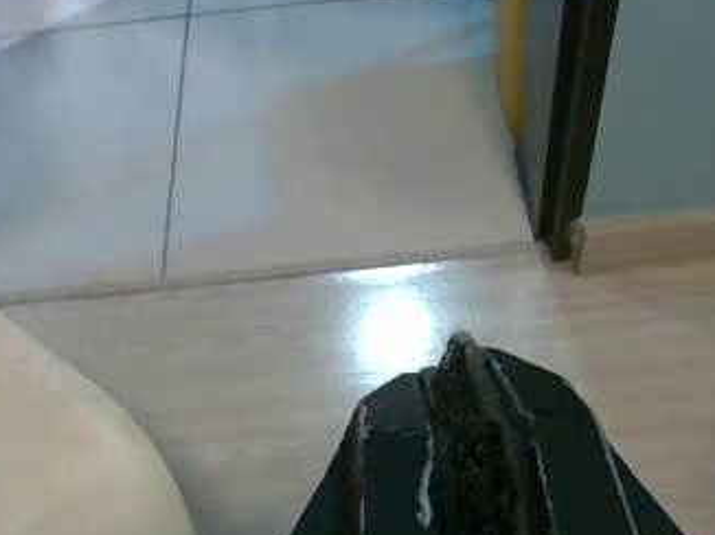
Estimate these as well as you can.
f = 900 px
the surface at (213, 130) camera depth (mm)	1117
the surface at (547, 47) camera depth (mm)	849
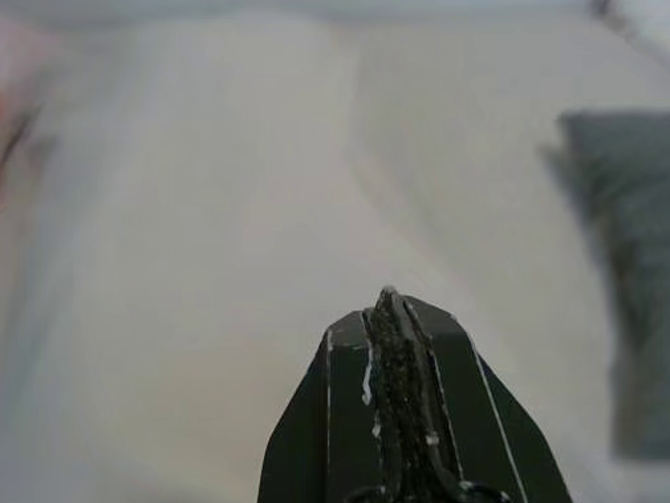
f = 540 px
the surface at (451, 439) camera depth (mm)	64
the surface at (585, 405) camera depth (mm)	439
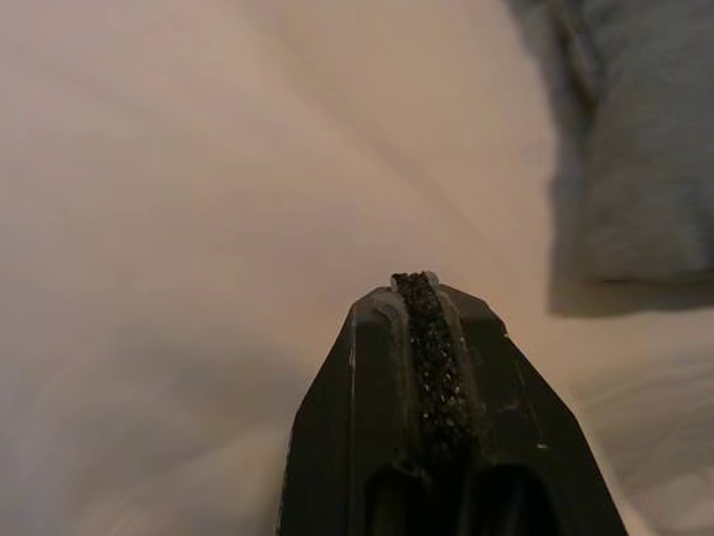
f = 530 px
the surface at (686, 106) camera depth (mm)	194
the surface at (400, 330) camera depth (mm)	78
